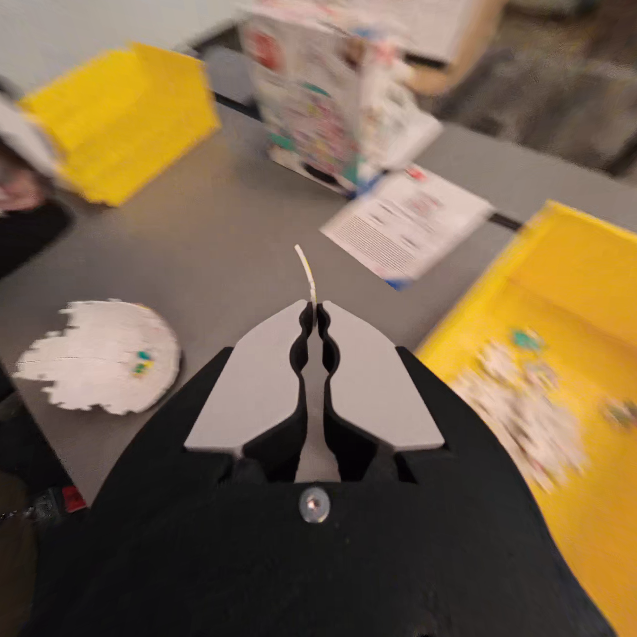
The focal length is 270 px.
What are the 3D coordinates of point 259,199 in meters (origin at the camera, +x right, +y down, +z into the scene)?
(-0.098, -0.199, 0.446)

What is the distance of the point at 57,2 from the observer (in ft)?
5.792

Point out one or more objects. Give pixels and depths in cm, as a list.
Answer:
- printed box (327, 103): 32.8 cm
- puzzle ball (100, 355): 31.4 cm
- paper sheet (406, 224): 39.1 cm
- grey table (213, 241): 41.5 cm

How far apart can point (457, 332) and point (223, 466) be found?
315 millimetres

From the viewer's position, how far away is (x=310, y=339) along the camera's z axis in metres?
0.331

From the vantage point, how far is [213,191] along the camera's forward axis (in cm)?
46.5

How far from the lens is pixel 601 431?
26.0cm

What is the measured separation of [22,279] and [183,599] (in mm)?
592

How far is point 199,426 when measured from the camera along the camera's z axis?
69mm

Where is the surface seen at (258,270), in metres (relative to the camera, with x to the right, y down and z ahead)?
(-0.087, -0.069, 0.384)

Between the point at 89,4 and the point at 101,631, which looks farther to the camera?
the point at 89,4

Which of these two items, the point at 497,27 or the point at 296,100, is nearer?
the point at 296,100

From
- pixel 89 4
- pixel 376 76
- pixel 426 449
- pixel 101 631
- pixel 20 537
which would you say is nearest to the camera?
pixel 101 631

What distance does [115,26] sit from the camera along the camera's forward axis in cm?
200.5

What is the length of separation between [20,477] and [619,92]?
3.014 meters

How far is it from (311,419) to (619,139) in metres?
2.253

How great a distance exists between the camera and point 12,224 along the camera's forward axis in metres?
0.442

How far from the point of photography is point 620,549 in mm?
205
